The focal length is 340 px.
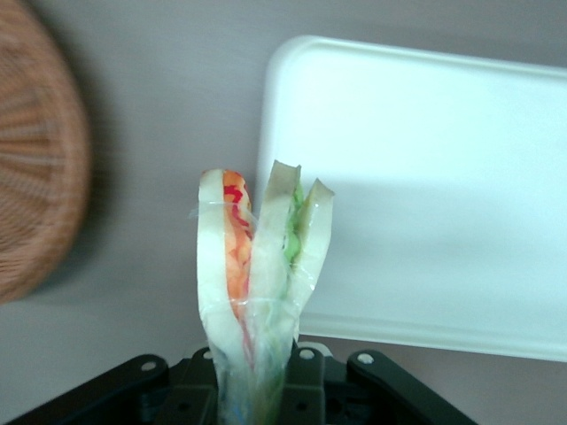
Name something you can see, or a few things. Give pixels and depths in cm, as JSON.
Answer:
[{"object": "sandwich", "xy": [261, 283], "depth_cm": 11.9}]

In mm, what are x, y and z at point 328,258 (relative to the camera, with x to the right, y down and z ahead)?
(40, 38, 322)

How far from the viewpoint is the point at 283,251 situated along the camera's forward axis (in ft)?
0.416

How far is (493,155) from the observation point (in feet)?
0.997

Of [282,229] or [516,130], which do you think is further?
[516,130]

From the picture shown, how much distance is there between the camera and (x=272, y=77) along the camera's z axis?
286 millimetres

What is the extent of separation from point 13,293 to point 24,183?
0.094 metres

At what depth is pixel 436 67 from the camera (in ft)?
0.938

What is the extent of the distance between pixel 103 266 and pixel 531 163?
0.405 meters

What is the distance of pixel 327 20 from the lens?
0.278 m

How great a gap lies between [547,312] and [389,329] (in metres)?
0.159

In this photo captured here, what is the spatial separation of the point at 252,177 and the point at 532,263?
0.916ft

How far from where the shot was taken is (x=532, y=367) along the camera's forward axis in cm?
35.8

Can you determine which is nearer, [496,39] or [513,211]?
[496,39]

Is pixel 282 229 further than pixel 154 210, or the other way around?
pixel 154 210

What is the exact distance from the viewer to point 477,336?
346 mm

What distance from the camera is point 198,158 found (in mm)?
302

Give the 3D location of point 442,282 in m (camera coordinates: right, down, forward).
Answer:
(0.152, 0.064, 0.332)
